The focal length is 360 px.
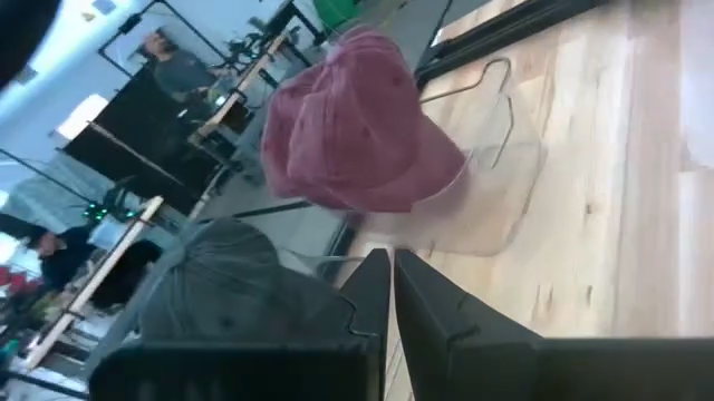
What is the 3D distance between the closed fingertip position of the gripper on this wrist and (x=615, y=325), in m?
0.214

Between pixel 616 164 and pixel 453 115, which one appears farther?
pixel 453 115

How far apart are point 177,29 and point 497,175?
425.5cm

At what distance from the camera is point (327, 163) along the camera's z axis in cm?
33.8

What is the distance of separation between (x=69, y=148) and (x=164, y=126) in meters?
0.819

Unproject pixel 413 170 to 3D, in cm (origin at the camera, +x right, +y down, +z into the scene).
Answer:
(5.7, -3.5, 38.3)

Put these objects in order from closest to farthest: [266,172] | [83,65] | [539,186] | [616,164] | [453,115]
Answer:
[616,164] → [539,186] → [266,172] → [453,115] → [83,65]

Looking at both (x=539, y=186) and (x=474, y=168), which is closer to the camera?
(x=539, y=186)

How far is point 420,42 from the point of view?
10.064 ft

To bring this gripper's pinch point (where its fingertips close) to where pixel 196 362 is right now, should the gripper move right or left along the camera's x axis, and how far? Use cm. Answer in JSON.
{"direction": "left", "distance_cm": 2.6}

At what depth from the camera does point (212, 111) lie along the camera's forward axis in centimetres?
332.3

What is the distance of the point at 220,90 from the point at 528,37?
336.7cm

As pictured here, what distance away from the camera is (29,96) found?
3.277 meters

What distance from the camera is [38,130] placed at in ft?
10.825

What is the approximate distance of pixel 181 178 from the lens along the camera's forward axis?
3703 mm

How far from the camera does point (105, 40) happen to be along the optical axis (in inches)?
136.35

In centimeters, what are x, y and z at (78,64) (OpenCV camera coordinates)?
(-268.0, -133.9, 341.0)

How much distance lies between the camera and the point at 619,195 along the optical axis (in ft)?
0.951

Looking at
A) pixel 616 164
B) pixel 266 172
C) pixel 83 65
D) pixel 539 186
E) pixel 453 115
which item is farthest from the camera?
pixel 83 65

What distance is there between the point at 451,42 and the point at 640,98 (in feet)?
1.305

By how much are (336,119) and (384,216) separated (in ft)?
0.487

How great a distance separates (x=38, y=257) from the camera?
281.0 centimetres

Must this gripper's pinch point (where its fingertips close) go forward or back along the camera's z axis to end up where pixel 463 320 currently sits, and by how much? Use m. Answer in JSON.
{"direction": "back", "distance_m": 0.046}

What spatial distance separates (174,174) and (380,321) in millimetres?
4082

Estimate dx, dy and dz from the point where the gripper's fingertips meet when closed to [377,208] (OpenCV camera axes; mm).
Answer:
(10, -14, 286)

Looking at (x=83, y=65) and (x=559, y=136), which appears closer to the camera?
(x=559, y=136)

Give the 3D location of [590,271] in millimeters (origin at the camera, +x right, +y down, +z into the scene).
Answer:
(174, 51, 270)
